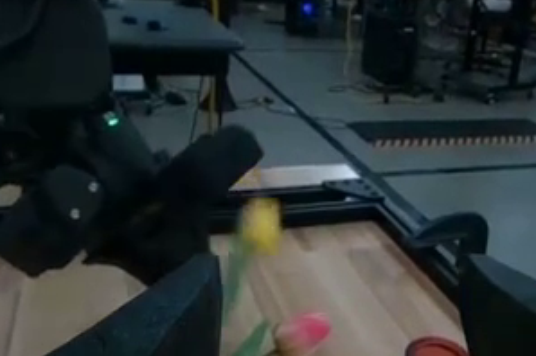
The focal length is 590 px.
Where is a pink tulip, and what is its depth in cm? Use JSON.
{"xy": [299, 335], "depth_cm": 45.0}
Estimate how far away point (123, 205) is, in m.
0.31
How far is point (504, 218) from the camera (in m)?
2.62
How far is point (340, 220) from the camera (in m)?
0.69
